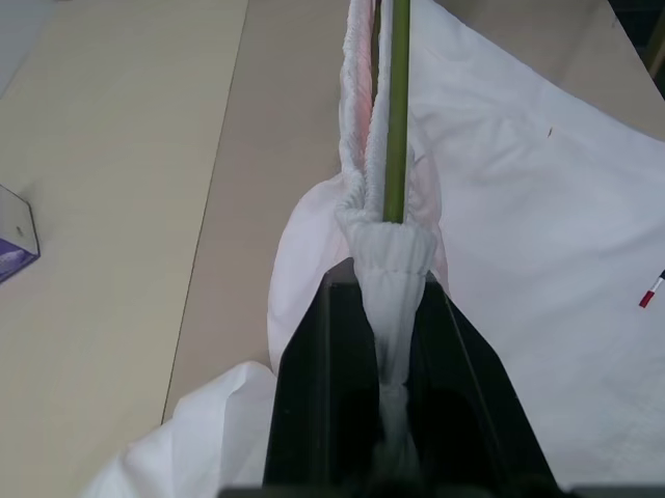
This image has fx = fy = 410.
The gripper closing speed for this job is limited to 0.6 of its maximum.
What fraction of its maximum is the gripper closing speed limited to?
The gripper closing speed is limited to 0.6 of its maximum.

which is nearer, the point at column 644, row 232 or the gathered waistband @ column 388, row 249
The gathered waistband @ column 388, row 249.

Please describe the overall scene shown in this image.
A dark two-fingered gripper at the bottom of the view is closed around a gathered, elasticated piece of white fabric, with a green rod-like object extending away just beyond it. More white fabric is spread across a beige and tan surface. A red, white and black object lies near the right edge, and part of a white and purple object is visible at the left edge.

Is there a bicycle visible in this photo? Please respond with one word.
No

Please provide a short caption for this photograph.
Gripper holding gathered white fabric

